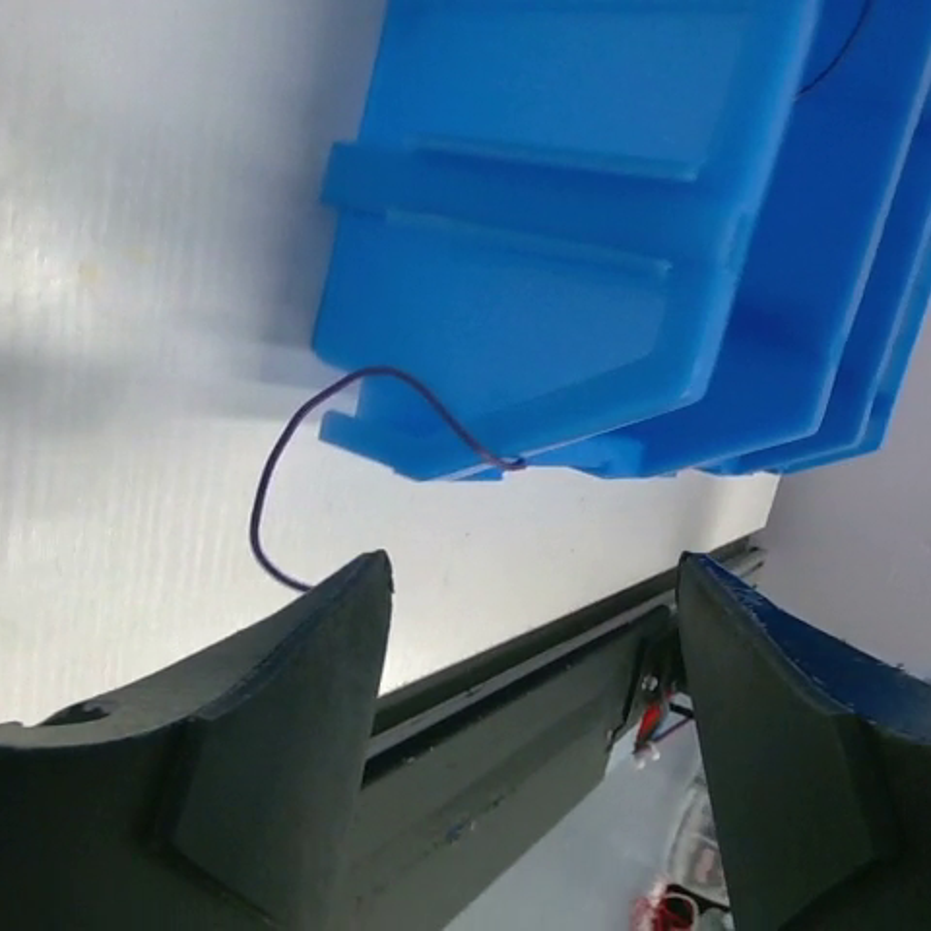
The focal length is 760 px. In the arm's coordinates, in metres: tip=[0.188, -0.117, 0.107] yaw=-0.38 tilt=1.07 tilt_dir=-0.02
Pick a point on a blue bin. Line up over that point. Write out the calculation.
Blue bin: at (606, 233)
Going straight down, the gripper lands at: (209, 442)
Error right in the picture ≈ 0.042 m
Error up in the picture ≈ 0.054 m
Picture right, in the arm's axes = (cos(yaw), sin(yaw)) = (cos(-0.38), sin(-0.38)) = (0.929, -0.371)
Picture up, in the arm's axes = (-sin(yaw), cos(yaw)) = (0.371, 0.929)
Move = error right × picture right + error up × picture up = 0.042 × (0.929, -0.371) + 0.054 × (0.371, 0.929) = (0.059, 0.035) m
New position = tip + move = (0.188, -0.117) + (0.059, 0.035) = (0.247, -0.082) m
Distance to move = √(0.059² + 0.035²) = 0.069 m
Lined up before the move (within 0.02 m)? 0.069 ≥ 0.02, so no
